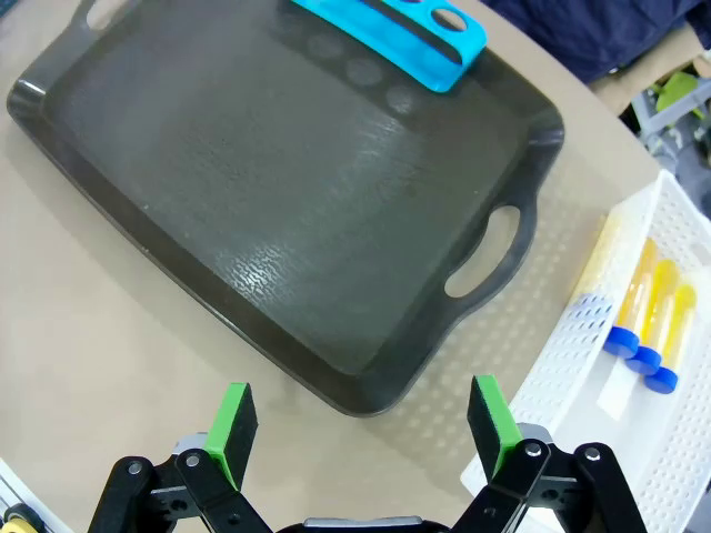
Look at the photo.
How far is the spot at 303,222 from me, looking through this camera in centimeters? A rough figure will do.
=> Approx. 27 cm.
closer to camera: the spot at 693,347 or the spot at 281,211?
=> The spot at 281,211.
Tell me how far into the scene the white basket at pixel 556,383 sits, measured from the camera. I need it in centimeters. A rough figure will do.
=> Approx. 23 cm.
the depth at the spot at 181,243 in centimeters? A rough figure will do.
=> Approx. 25 cm.
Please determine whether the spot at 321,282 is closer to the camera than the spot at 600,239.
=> Yep.
